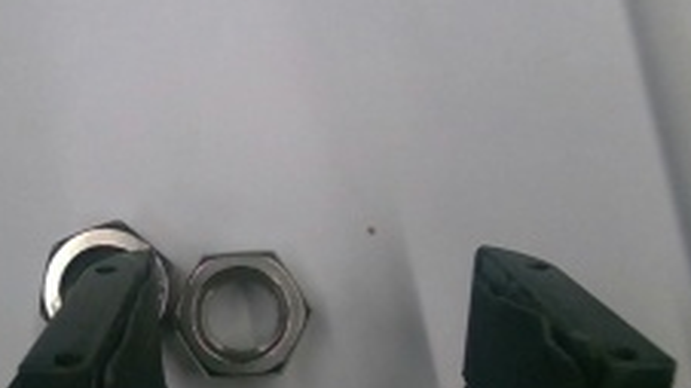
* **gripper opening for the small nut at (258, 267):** 2 cm.
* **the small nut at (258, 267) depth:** 11 cm.
